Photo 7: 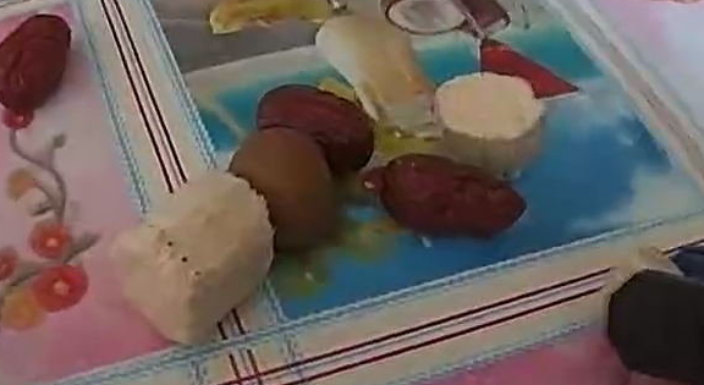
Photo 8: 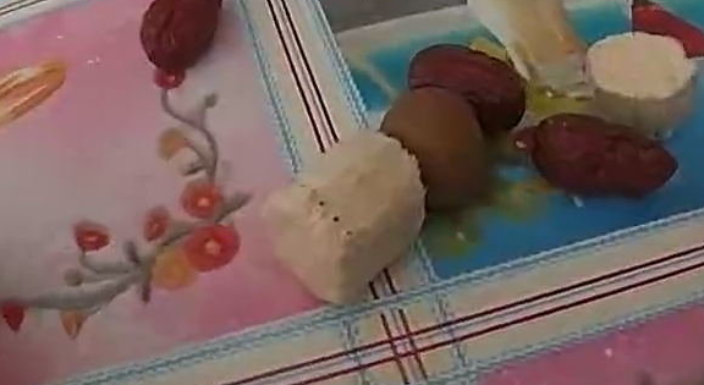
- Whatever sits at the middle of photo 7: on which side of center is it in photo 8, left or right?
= right
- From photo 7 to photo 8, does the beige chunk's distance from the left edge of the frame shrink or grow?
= grow
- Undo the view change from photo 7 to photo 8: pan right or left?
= right
